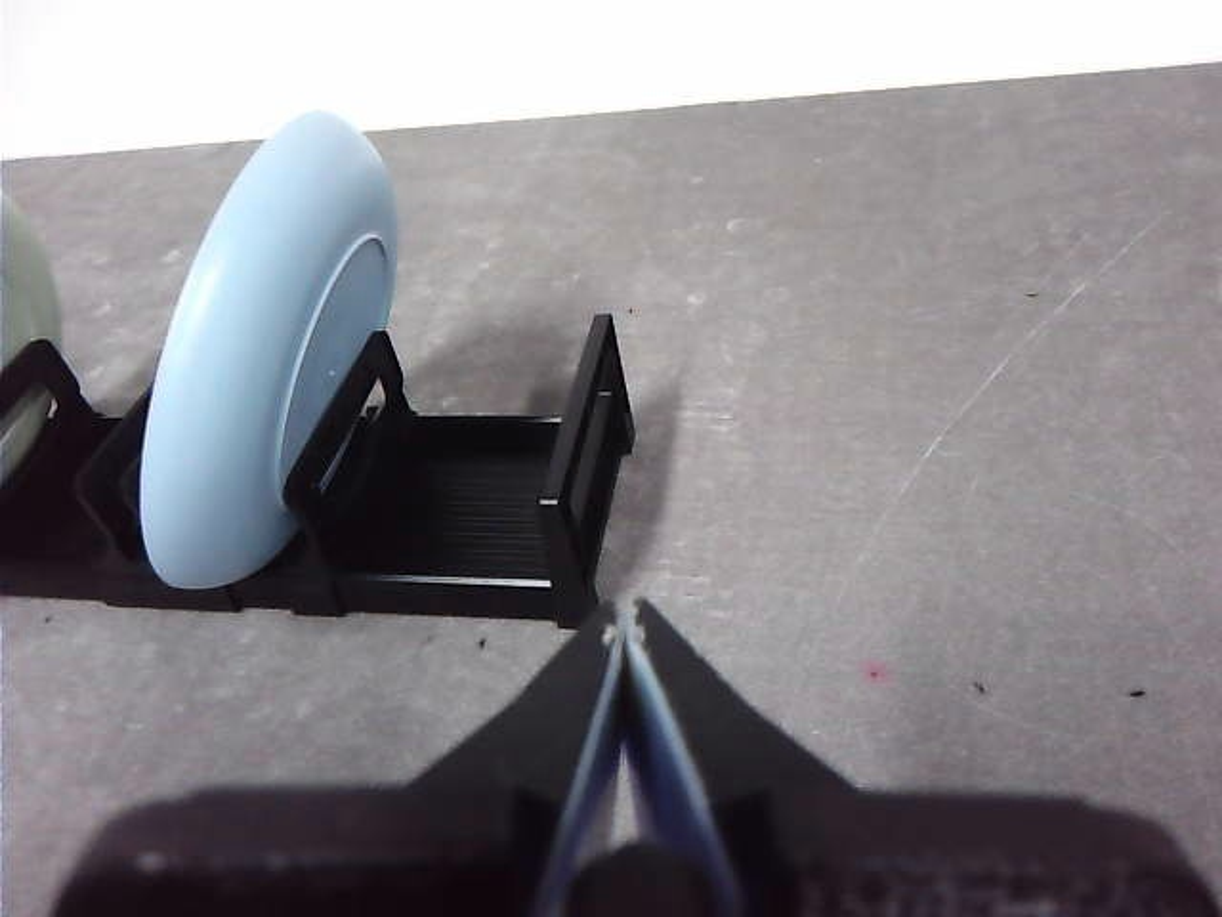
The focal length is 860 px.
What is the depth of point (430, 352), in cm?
52.4
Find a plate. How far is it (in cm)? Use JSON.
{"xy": [291, 281], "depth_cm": 28.5}
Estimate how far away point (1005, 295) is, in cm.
47.6
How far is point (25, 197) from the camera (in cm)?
79.1
